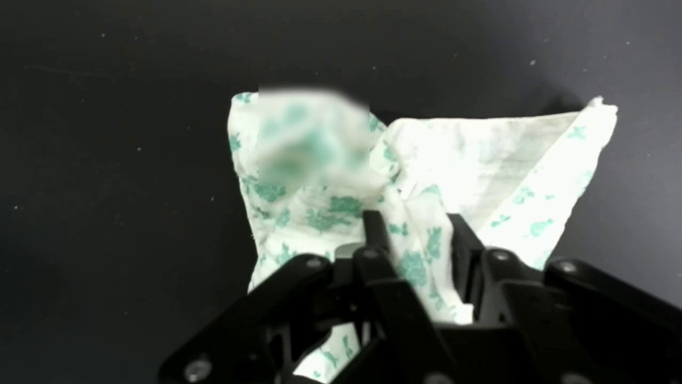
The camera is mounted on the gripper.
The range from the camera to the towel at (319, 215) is 181 millimetres.
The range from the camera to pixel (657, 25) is 164 millimetres.
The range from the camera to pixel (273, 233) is 191 millimetres.
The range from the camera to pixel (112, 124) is 204 millimetres.
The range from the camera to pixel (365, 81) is 183 millimetres.
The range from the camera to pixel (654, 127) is 176 millimetres.
